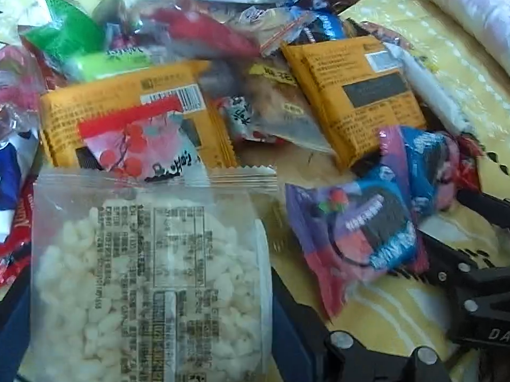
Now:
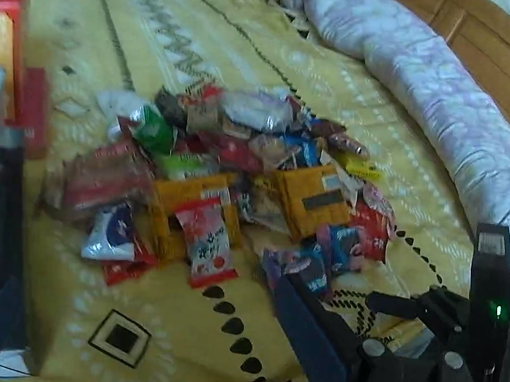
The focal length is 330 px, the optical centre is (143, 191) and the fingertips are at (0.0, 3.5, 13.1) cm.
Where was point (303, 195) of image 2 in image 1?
[343, 80]
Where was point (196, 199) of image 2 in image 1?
[129, 107]
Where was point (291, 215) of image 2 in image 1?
[328, 116]
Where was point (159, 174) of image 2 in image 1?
[68, 85]
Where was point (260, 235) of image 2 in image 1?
[277, 162]
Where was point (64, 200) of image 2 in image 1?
out of view
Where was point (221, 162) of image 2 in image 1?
[179, 47]
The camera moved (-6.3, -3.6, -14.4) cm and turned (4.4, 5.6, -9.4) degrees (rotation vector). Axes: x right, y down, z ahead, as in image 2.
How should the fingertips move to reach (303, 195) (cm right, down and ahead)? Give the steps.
Same point in image 1: (343, 80)
Lens distortion: too large to triangulate
Depth by eye ~ 30.5 cm
Right of the camera ~ 16.2 cm
Down from the camera ~ 0.4 cm
Offset = (right, down, depth) - fingertips = (16.2, 0.4, 30.5) - (0.0, 3.5, 13.1) = (16.2, -3.1, 17.4) cm
Would the fingertips close on that exact spot? no
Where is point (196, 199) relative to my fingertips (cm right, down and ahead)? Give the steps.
Same point in image 1: (129, 107)
Lens distortion: small
Corrected for the turn = (129, 107) rotated by (-4.4, -5.6, 9.4) degrees = (109, 129)
Parallax in x = 109 - 196 = -87 px
Pixels from centre = 109 - 143 = -34 px
Depth = (focal length * move right - pixels from centre * move ahead) / parallax = (330 * (-6.3) - (-34) * (-14.4)) / (-87) = (-2079 - 489.6) / (-87) = -2568.6 / (-87) = 29.5 cm
Right of the camera = (x - centre x) * depth / focal length = (196 - 143) * 29.5 / 330 = 4.7 cm
Down from the camera = (y - centre y) * depth / focal length = (199 - 191) * 29.5 / 330 = 0.7 cm
Offset = (right, down, depth) - fingertips = (4.7, 0.7, 29.5) - (0.0, 3.5, 13.1) = (4.7, -2.8, 16.4) cm
Would the fingertips close on that exact spot? no
